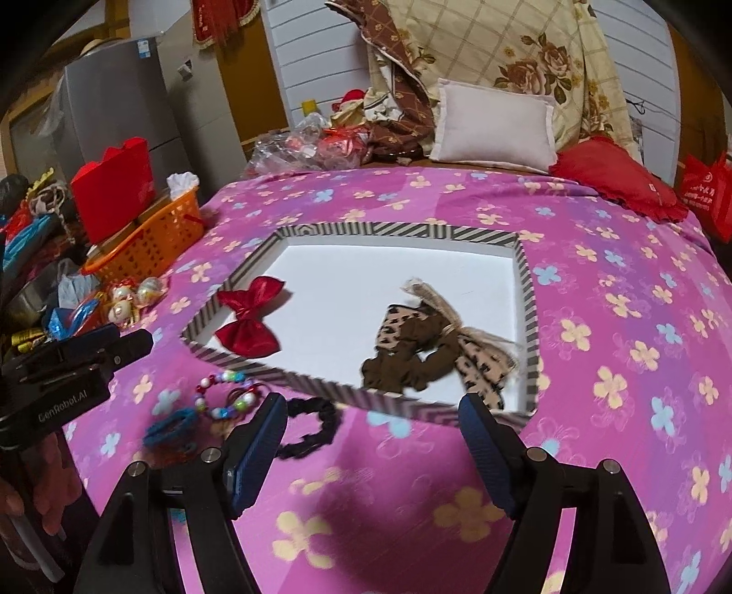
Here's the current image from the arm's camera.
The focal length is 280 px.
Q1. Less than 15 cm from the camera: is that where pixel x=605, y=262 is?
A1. no

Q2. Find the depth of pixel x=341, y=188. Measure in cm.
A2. 58.1 cm

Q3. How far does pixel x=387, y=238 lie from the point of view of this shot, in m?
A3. 0.353 m

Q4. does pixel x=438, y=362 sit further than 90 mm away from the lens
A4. yes

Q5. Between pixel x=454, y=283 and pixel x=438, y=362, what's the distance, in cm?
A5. 12.2 cm

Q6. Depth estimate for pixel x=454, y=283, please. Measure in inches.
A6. 11.5 in

